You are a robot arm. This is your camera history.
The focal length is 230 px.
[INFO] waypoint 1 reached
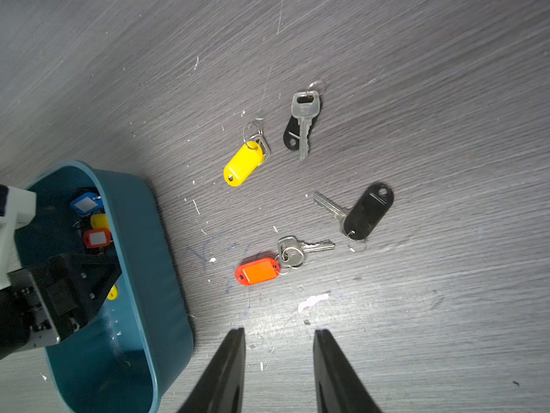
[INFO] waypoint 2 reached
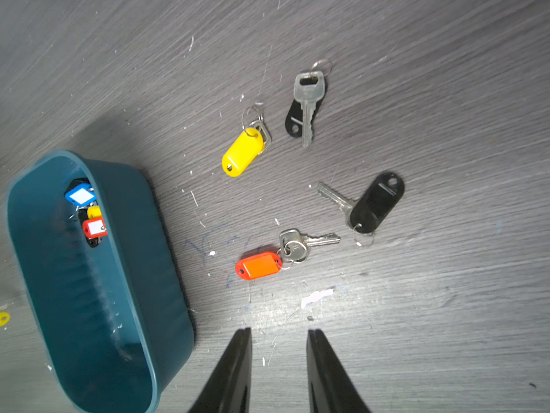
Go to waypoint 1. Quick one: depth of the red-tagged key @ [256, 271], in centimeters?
That's 23.0 cm.
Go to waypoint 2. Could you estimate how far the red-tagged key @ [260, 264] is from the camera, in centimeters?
22.1 cm, roughly.
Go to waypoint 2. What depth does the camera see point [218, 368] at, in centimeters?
Close to 7.7 cm.
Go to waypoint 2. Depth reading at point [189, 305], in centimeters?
Roughly 27.5 cm from the viewpoint.
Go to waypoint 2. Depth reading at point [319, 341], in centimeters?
8.6 cm, roughly.
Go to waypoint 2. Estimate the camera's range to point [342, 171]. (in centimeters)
I'd say 18.5 cm.
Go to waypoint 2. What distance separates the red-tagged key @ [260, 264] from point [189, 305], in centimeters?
My estimate is 11.5 cm.
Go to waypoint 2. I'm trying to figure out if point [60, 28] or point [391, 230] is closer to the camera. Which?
Point [391, 230], by the look of it.
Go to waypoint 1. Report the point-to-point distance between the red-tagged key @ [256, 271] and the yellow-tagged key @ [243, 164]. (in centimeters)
Somewhere around 9.9 cm.
